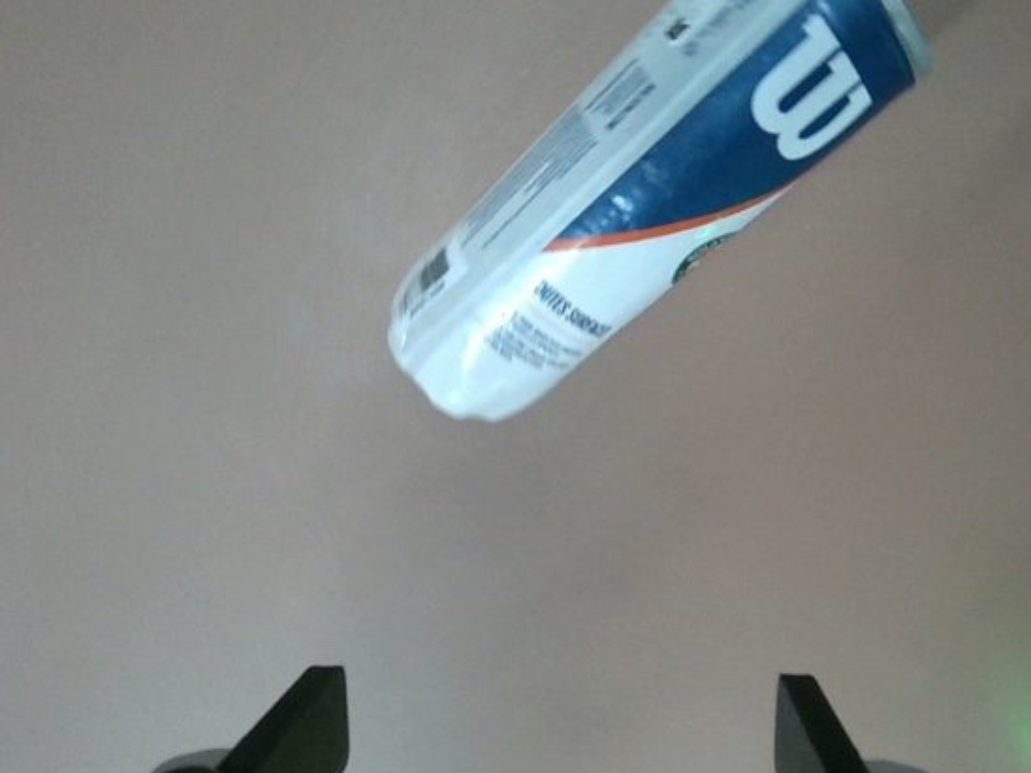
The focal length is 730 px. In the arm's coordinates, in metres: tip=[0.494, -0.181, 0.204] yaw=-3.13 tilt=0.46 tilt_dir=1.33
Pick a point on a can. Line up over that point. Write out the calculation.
Can: at (745, 83)
Spot straight below the gripper: (636, 344)
Error right in the image ~ 0.038 m
Error up in the image ~ 0.117 m
Image right, in the arm's axes = (cos(yaw), sin(yaw)) = (cos(-3.13), sin(-3.13)) = (-1.000, -0.012)
Image up, in the arm's axes = (-sin(yaw), cos(yaw)) = (0.012, -1.000)
Move = error right * image right + error up * image up = 0.038 * (-1.000, -0.012) + 0.117 * (0.012, -1.000) = (-0.037, -0.117) m
Target = tip + move = (0.494, -0.181) + (-0.037, -0.117) = (0.457, -0.298) m
Length of the move = sqrt((-0.037)**2 + (-0.117)**2) = 0.123 m
Lined up before the move (within 0.02 m)? 0.123 >= 0.02, so no
